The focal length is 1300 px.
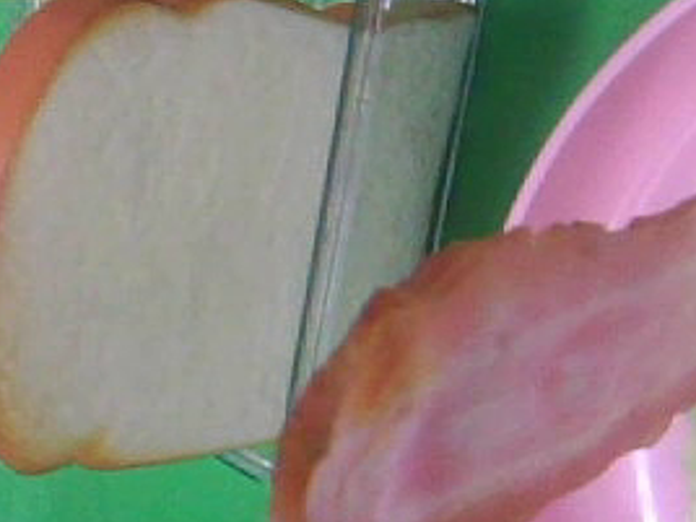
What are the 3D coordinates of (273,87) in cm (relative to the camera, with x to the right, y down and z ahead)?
(-1.5, -3.5, 26.0)

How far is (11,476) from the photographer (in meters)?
0.463

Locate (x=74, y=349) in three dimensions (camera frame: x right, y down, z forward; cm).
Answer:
(-5.1, 1.7, 24.0)

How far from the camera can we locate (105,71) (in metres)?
0.226

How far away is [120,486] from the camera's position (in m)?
0.418

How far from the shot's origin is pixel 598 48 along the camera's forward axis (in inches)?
11.45

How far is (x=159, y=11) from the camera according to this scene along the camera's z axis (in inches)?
9.12

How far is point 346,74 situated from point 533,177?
0.147 ft

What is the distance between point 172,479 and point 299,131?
167mm

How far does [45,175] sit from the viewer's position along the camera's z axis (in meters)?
0.223

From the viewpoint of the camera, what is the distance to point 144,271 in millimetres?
248

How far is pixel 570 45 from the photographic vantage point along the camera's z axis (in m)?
0.295

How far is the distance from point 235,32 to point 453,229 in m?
0.091

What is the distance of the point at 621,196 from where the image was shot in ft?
0.883

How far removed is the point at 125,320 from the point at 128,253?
1.4cm

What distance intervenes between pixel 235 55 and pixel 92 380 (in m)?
0.068

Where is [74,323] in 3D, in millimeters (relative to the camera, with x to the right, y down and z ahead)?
(-51, 12, 238)

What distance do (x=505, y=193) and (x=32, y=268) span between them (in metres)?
0.123
